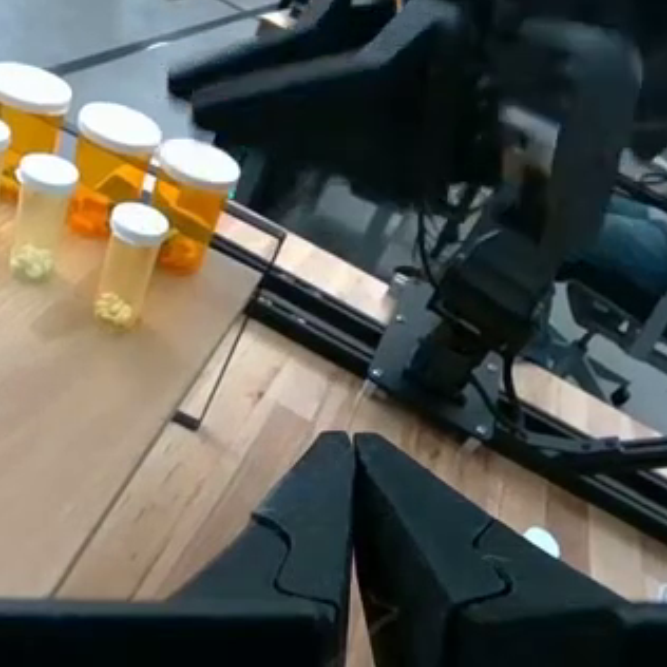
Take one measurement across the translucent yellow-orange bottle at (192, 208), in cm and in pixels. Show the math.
Real size ≈ 3.6 cm
Edge pixels: (154, 192), (216, 218)
Size in pixels = √((216 − 154)² + (218 − 192)²) = 67 px
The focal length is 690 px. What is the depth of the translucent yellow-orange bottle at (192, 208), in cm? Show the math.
Depth = focal length × real size ÷ size in pixels = 690 × 3.6 ÷ 67 = 37.1 cm
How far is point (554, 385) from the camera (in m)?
0.732
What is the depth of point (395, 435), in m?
0.598
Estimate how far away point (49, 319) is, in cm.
32.9
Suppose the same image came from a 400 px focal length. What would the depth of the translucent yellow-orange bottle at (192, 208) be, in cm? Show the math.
Depth = focal length × real size ÷ size in pixels = 400 × 3.6 ÷ 67 = 21.5 cm
